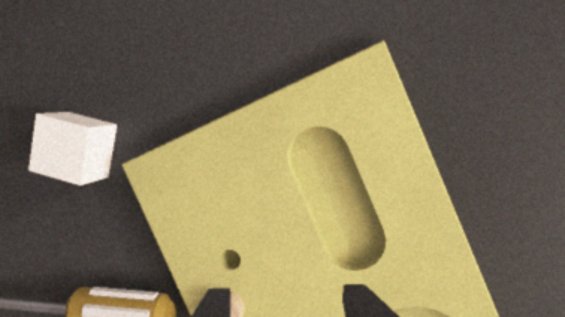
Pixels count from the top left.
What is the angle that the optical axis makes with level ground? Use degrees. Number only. 77
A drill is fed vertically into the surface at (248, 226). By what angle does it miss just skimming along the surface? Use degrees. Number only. 90
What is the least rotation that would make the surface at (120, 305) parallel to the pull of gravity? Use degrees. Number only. 38
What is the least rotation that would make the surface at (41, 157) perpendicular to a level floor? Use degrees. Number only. 90
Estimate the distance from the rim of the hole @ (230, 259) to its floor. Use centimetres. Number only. 0.6
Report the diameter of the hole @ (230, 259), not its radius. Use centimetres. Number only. 0.8
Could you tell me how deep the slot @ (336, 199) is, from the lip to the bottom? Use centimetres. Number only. 0.7
